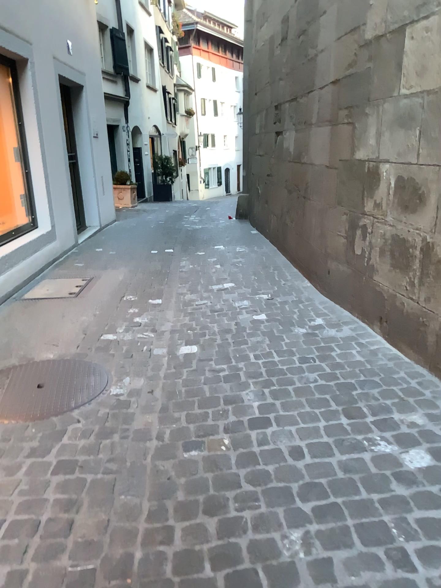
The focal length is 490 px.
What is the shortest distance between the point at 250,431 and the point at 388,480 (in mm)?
592

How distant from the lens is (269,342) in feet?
9.88

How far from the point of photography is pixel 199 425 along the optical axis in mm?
2195

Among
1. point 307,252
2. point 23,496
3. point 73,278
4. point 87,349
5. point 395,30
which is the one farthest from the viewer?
point 73,278

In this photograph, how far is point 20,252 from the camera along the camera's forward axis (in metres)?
4.44

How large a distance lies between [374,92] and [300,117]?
162 cm

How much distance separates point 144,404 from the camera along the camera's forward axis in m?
2.41

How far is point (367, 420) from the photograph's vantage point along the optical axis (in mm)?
2111

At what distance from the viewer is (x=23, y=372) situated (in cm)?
277

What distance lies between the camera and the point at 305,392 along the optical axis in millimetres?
2385

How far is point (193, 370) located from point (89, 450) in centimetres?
83

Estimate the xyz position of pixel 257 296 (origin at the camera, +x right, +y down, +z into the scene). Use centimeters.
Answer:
(30, 7, 391)

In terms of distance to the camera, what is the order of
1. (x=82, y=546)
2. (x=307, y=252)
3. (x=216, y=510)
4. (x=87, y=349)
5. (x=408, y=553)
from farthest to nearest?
(x=307, y=252) > (x=87, y=349) > (x=216, y=510) > (x=82, y=546) > (x=408, y=553)

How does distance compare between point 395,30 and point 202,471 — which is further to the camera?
point 395,30

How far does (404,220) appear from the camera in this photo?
2.67m

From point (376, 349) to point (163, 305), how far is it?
1718 mm

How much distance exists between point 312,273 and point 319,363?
168 centimetres

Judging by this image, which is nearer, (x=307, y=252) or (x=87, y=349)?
(x=87, y=349)

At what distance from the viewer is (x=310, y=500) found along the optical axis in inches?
66.0

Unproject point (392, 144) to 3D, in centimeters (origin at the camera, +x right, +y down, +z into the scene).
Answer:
(97, -80, 274)

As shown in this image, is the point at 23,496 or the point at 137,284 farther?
the point at 137,284

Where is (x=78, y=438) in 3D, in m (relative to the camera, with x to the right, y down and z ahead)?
(-0.61, 0.65, 2.12)

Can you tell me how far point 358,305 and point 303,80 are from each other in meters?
2.27
